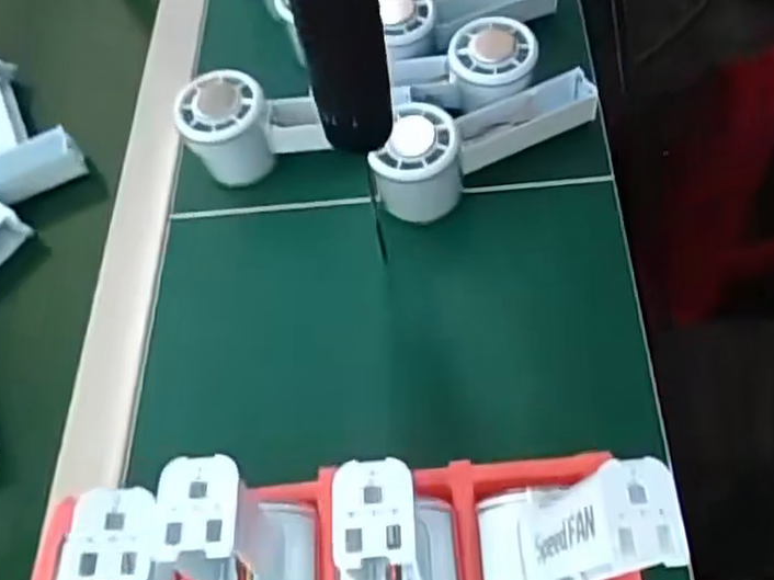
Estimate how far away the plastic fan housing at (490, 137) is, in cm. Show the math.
Edge pixels: (377, 197), (579, 67)
Actual span ≈ 15.1 cm
Span in pixels = sqrt((579 - 377)^2 + (197 - 67)^2) = 240 px
Focal length ≈ 780 px
Depth = focal length * actual span / span in pixels = 780 * 15.1 / 240 = 49.1 cm
